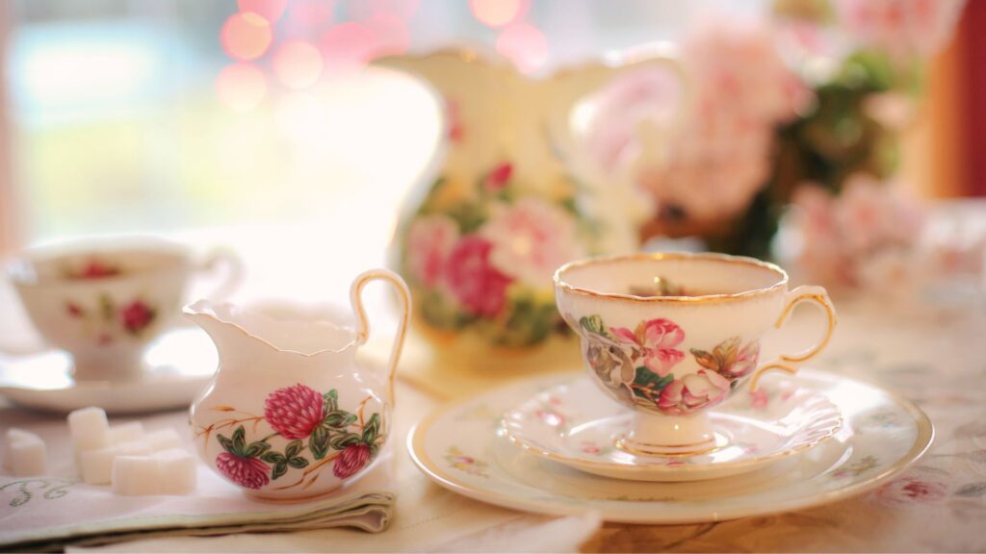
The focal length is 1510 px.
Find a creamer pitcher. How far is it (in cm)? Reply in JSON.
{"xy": [293, 397], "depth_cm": 61.1}
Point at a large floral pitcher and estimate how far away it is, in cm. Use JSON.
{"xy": [503, 207], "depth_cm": 81.9}
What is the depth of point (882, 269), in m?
0.93
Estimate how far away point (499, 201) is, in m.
0.82
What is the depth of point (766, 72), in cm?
96.3
